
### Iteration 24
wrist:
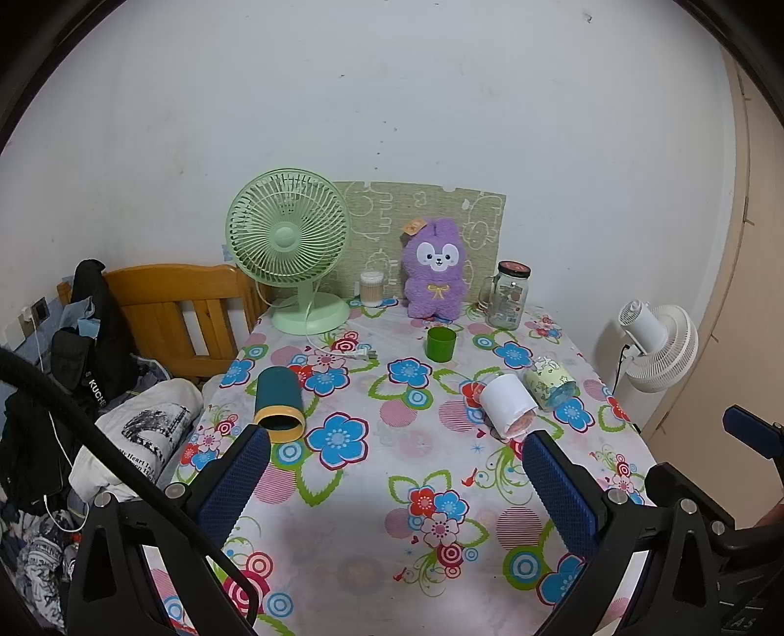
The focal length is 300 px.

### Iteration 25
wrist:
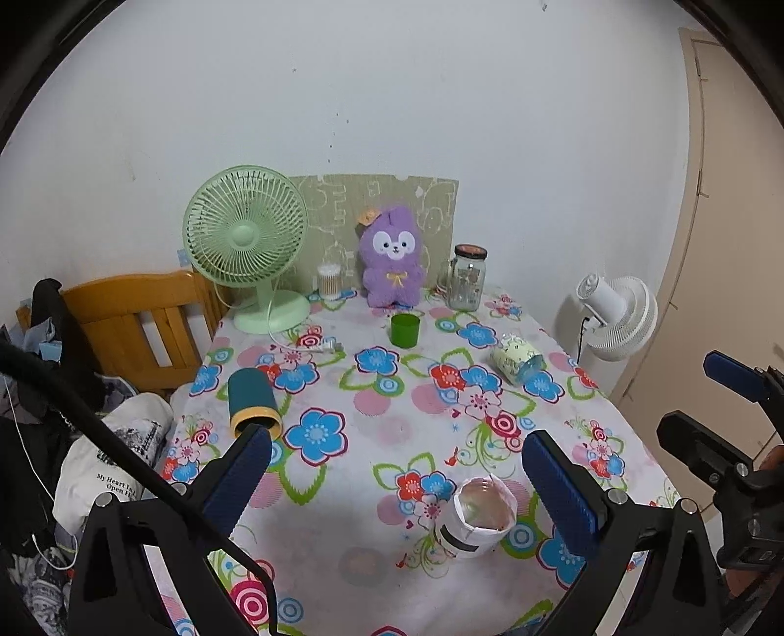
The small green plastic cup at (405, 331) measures 55 mm across.
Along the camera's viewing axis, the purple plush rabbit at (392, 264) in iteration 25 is 626 mm out.
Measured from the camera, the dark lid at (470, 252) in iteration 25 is 607 mm away.
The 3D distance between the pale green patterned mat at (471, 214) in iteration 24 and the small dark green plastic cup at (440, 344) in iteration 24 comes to 345 mm.
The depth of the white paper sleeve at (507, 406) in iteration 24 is 369 mm.
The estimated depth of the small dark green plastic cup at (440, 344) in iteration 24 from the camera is 515 mm.
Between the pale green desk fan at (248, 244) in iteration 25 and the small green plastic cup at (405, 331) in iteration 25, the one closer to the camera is the pale green desk fan.
